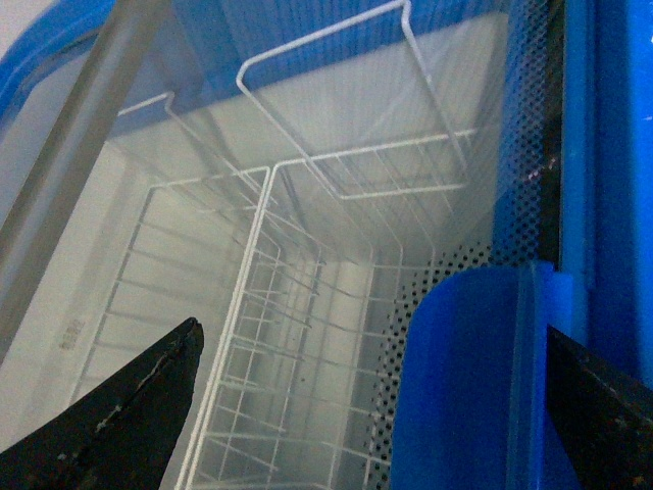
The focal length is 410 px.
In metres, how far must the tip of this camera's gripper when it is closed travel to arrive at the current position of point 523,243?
0.071

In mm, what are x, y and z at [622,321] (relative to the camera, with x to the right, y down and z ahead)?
(70, 17, 95)

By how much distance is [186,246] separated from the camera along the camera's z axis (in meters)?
0.544

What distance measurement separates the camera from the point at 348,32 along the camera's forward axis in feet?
0.835

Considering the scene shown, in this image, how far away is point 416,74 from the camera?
0.268 m

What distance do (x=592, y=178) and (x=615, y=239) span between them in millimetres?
23

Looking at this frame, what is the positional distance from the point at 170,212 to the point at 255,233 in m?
0.238

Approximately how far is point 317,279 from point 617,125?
429 millimetres

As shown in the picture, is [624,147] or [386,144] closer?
[624,147]

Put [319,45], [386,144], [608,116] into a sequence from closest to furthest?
1. [608,116]
2. [319,45]
3. [386,144]

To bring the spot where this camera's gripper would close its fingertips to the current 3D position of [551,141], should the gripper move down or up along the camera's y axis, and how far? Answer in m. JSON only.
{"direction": "up", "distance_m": 0.059}

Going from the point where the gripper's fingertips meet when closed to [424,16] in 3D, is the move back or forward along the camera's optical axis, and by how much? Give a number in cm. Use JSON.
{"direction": "forward", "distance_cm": 13.0}

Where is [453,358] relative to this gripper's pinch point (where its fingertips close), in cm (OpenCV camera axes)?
(2.6, 0.8, 0.8)

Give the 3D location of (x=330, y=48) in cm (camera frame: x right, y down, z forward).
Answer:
(0.3, -13.5, 27.1)

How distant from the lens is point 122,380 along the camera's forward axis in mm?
76

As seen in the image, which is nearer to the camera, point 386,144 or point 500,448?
point 500,448

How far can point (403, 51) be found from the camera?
255mm

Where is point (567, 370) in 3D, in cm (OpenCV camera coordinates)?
(5.0, 2.5, 8.4)

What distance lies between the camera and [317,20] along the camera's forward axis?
0.255 m

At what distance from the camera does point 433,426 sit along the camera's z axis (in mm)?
105

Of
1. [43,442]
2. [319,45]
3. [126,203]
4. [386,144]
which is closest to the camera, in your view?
[43,442]

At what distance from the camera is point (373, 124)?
0.328 metres

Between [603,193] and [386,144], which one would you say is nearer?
[603,193]

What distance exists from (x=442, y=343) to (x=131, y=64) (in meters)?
0.247

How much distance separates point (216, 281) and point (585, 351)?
540 millimetres

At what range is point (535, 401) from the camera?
84 millimetres

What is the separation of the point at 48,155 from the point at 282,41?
16.3cm
